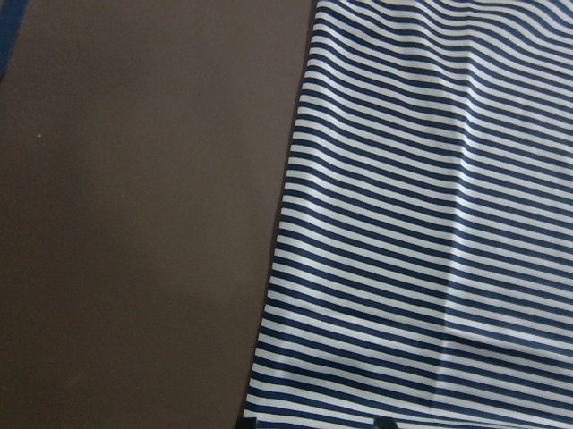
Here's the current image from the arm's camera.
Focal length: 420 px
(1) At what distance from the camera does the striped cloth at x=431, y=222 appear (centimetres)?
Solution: Looks like 20.1 centimetres.
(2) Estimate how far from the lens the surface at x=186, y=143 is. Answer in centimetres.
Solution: 19.2 centimetres.
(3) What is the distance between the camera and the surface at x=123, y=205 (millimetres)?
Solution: 184 millimetres or so.
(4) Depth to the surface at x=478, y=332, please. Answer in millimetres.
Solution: Roughly 195 millimetres.
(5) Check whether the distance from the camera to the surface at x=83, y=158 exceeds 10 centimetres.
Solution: Yes.
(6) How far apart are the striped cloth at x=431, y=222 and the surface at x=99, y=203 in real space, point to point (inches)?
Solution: Roughly 6.0 inches.
